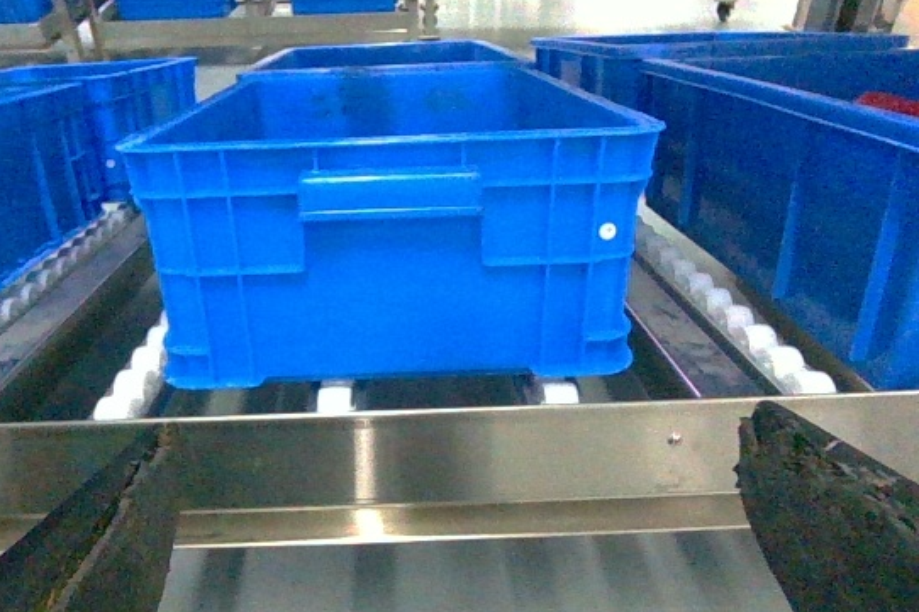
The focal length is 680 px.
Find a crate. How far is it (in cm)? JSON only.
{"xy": [351, 229], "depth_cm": 40.5}
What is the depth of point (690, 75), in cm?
66.9
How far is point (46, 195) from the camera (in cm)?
73.4
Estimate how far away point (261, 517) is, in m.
0.415
